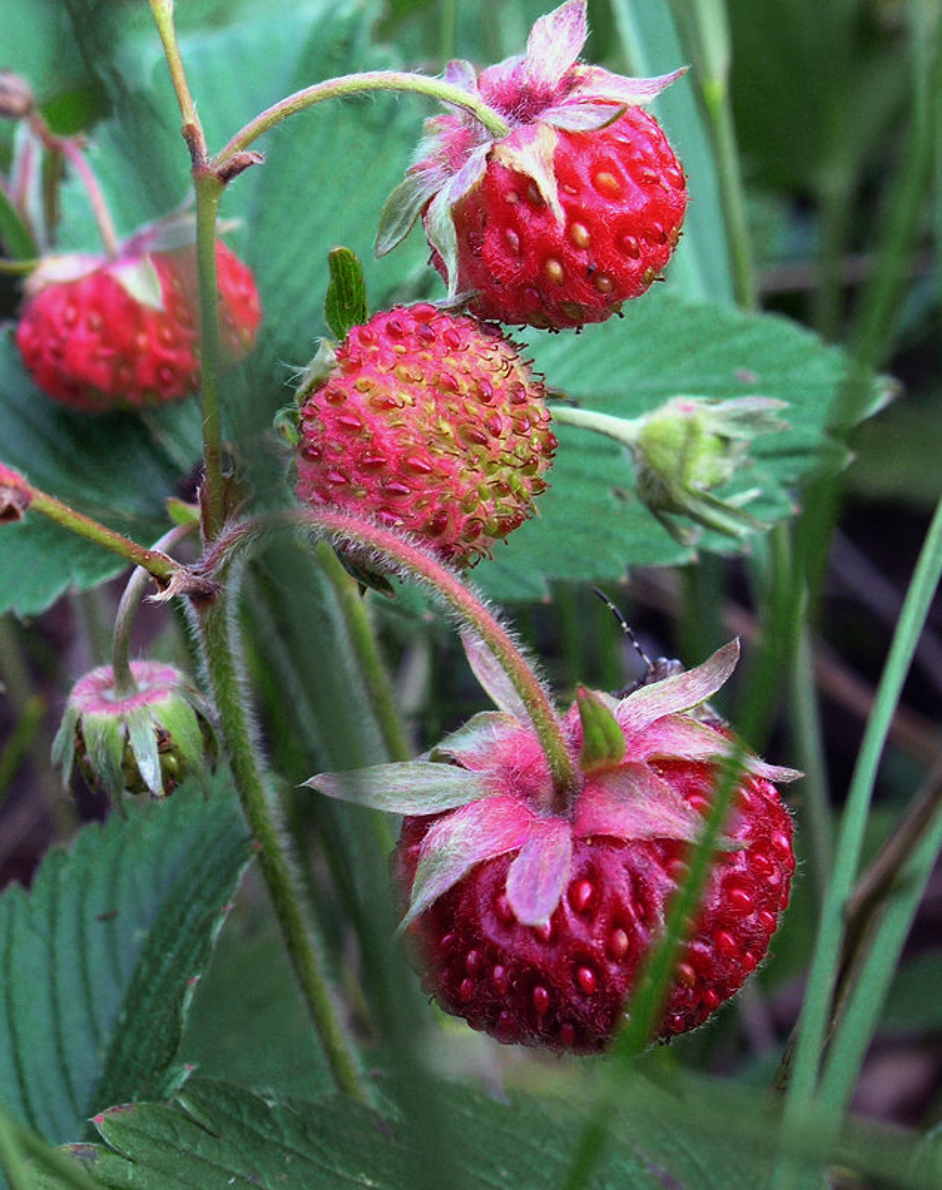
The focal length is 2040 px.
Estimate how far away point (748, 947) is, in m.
0.07
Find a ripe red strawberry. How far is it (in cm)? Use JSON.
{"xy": [583, 865], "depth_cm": 7.4}
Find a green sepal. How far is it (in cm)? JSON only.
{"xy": [407, 786], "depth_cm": 7.5}
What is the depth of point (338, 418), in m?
0.08
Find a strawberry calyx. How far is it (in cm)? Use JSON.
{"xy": [520, 788], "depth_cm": 7.6}
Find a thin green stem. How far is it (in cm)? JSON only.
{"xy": [272, 846], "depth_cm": 8.2}
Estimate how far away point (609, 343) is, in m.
0.12
